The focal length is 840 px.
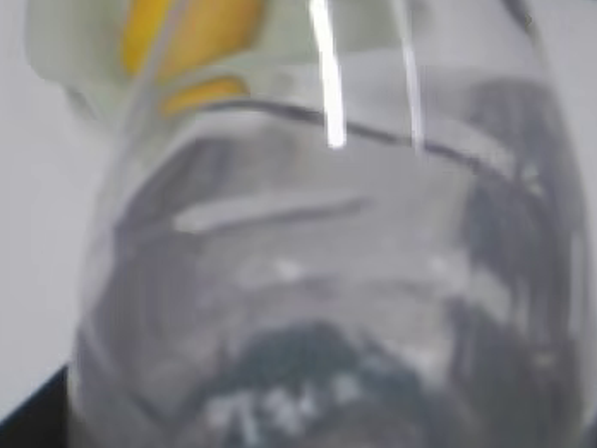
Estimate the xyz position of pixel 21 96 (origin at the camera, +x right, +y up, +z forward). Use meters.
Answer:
(-0.152, 0.070, 0.461)

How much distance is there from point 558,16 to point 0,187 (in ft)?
1.025

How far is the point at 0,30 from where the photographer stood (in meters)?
0.476

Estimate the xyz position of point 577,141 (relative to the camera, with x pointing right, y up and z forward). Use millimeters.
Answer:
(143, 42, 431)

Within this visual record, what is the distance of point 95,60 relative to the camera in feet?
1.410

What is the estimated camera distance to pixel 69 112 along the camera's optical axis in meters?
0.456

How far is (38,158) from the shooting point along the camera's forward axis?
0.448 m

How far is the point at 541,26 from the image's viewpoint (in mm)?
454

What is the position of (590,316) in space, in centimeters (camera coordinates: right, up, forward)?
(13.7, -4.3, 39.8)

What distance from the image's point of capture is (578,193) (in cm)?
42.0

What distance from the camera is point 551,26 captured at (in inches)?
17.87

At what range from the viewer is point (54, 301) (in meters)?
0.422

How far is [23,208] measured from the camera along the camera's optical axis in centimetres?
44.0
